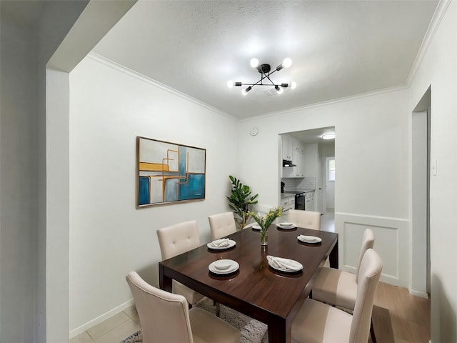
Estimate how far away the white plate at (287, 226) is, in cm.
243.6
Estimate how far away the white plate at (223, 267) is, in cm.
135.2
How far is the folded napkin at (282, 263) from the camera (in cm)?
140.6
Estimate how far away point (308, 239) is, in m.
1.93
